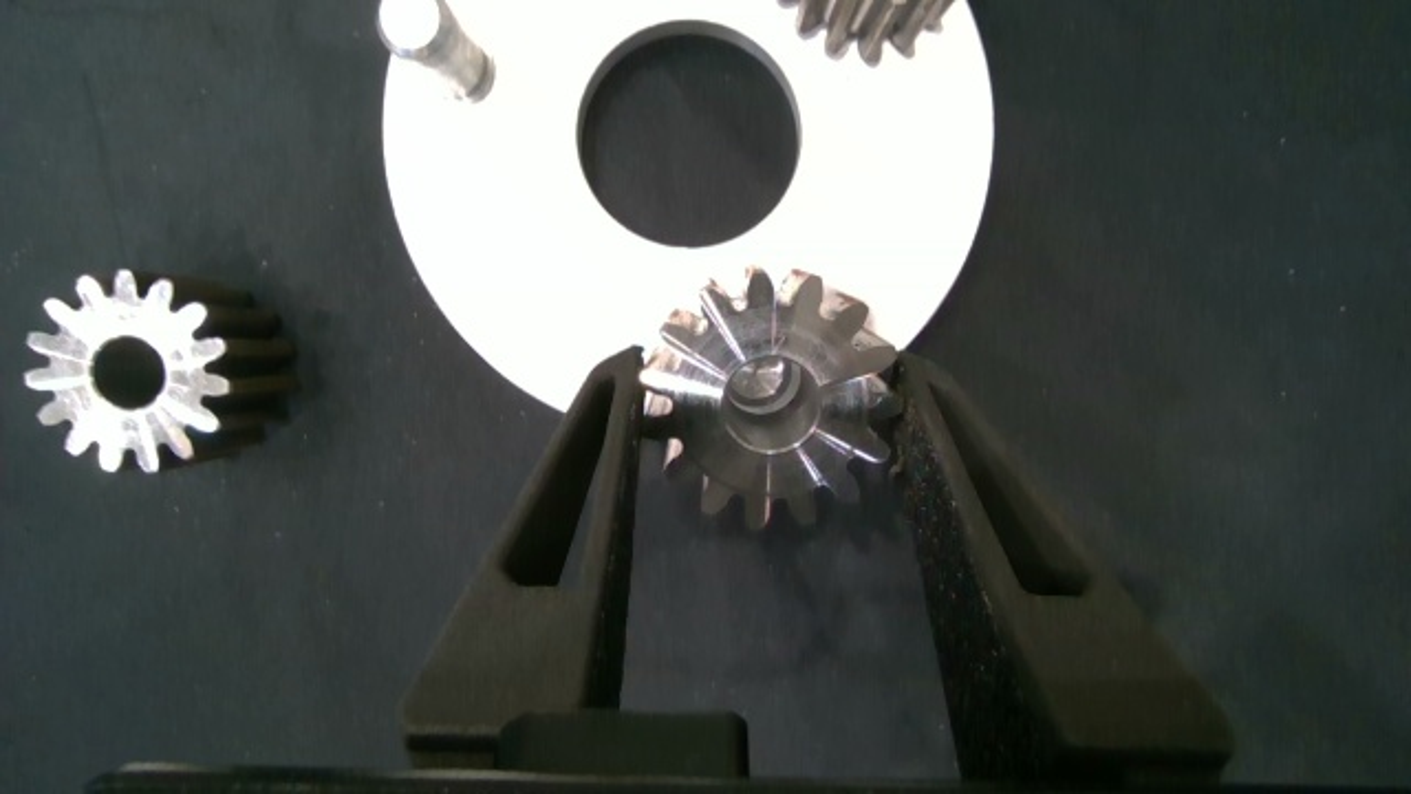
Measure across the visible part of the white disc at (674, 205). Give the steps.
True size ≈ 13.4 cm
Edge pixels: (393, 205), (982, 205)
Size in pixels = 982 − 393 = 589 px
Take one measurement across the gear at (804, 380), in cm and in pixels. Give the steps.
True size ≈ 3.9 cm
Edge pixels: (670, 451), (881, 340)
Size in pixels = √((881 − 670)² + (451 − 340)²) = 238 px
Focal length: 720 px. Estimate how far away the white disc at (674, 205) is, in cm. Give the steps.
Distance = focal length × true size ÷ size in pixels = 720 × 13.4 ÷ 589 = 16.4 cm
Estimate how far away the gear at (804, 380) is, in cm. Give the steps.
Distance = focal length × true size ÷ size in pixels = 720 × 3.9 ÷ 238 = 11.8 cm
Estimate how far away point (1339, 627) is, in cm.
18.1
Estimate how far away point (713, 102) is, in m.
0.167
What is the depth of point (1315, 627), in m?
0.181
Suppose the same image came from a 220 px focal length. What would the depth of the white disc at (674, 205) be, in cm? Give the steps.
Distance = focal length × true size ÷ size in pixels = 220 × 13.4 ÷ 589 = 5.0 cm
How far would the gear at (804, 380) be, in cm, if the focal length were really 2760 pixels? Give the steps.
Distance = focal length × true size ÷ size in pixels = 2760 × 3.9 ÷ 238 = 45.2 cm
